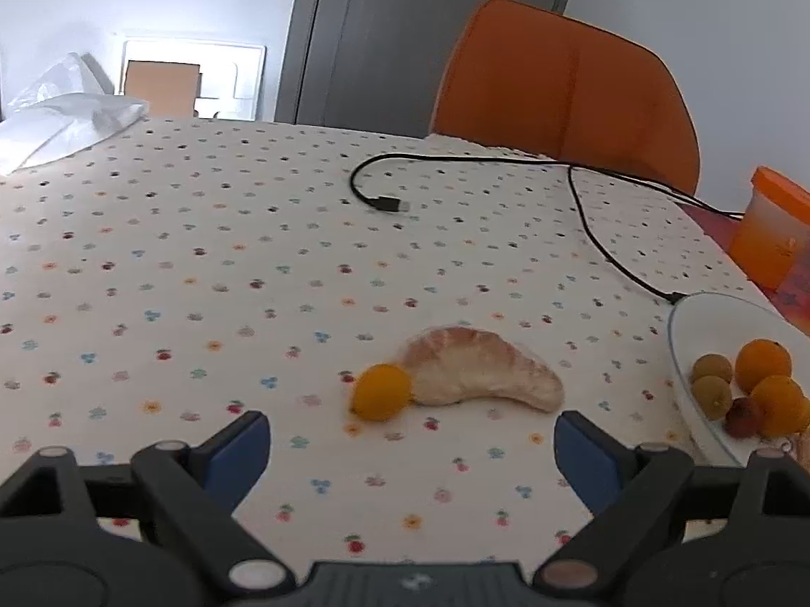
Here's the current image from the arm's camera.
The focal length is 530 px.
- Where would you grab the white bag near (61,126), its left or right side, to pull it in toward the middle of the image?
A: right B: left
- A
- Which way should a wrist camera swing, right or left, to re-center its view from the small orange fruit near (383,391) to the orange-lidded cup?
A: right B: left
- A
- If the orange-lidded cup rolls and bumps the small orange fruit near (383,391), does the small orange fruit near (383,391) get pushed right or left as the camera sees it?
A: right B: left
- B
